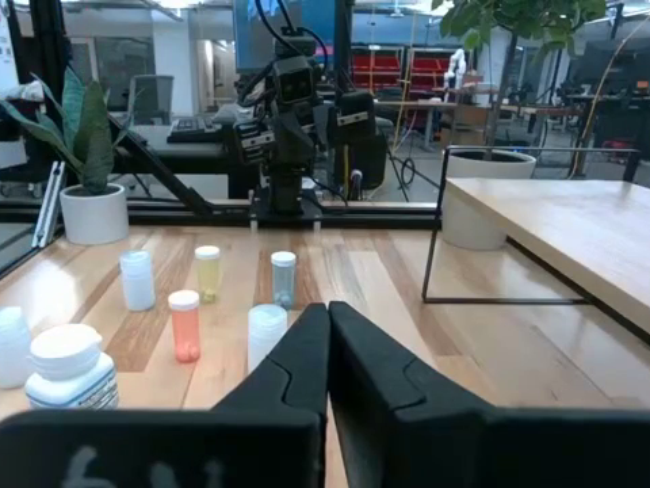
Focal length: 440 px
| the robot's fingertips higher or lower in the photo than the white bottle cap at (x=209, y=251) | lower |
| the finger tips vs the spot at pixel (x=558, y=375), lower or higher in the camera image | higher |
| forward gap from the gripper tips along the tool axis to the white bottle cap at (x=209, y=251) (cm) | 36 |
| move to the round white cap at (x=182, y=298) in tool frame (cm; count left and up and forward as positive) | (+10, -12, +24) |
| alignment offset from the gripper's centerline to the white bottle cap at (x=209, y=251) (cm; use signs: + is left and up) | (+9, -12) |
